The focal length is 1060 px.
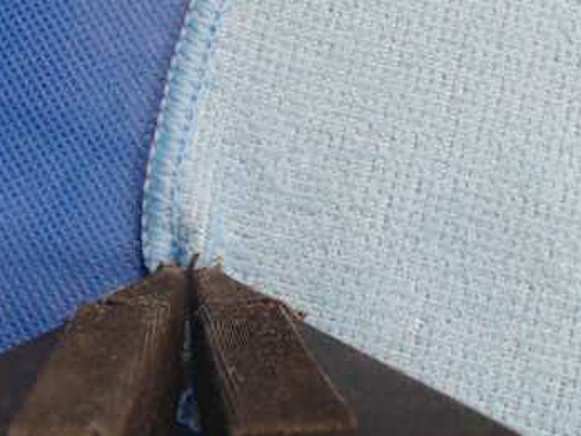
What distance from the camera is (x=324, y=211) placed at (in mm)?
165

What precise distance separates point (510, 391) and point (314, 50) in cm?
6.2

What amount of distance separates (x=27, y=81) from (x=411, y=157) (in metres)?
0.059

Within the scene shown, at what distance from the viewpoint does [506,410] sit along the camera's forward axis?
171mm

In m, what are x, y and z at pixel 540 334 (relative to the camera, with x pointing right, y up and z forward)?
(0.036, -0.017, 0.159)

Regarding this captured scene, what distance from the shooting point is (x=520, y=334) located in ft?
0.535

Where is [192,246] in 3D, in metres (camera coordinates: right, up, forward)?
(-0.015, -0.004, 0.168)

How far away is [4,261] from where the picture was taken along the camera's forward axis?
153 mm

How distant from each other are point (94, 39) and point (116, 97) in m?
0.010

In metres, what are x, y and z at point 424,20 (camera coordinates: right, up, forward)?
(0.021, 0.030, 0.169)

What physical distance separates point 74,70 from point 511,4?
0.069m

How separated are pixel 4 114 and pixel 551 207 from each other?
0.083m

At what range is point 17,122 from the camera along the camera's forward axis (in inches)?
6.23

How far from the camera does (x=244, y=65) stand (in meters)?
0.164

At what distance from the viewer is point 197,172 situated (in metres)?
0.171

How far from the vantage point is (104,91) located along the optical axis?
161 millimetres

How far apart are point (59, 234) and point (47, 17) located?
0.113 feet

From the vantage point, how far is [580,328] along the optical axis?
0.515 ft
